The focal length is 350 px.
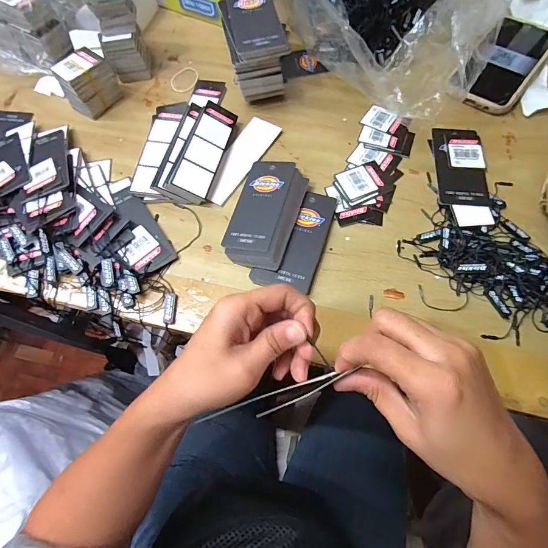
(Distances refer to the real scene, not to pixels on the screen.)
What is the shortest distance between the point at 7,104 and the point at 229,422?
51.9cm

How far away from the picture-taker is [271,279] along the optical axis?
326 millimetres

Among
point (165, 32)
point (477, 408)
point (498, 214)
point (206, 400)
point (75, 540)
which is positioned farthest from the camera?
point (165, 32)

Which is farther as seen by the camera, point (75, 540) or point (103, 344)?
point (103, 344)

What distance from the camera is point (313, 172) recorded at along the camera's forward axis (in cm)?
38.0

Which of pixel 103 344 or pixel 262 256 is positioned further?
pixel 103 344

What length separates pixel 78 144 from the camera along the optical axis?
411mm

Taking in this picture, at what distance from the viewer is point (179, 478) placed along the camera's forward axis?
44.7 cm

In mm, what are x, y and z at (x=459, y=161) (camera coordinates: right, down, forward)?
(198, -120, 365)

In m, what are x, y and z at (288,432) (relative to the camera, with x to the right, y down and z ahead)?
(0.025, 0.272, 0.606)

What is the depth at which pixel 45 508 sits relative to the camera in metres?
0.26

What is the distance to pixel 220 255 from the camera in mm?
344

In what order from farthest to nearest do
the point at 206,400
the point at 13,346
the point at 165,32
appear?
the point at 13,346, the point at 165,32, the point at 206,400

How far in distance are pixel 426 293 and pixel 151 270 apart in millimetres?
260

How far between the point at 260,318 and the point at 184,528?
265 mm

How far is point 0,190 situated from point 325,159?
34.0cm

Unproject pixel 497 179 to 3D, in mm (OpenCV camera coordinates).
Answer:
(234, -99, 358)

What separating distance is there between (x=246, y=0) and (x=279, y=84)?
91mm

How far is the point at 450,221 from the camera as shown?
1.104 ft

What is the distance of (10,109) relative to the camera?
0.45m

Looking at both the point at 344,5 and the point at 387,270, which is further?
the point at 344,5

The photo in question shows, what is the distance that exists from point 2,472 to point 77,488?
1.866 ft

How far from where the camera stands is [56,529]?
0.830 ft
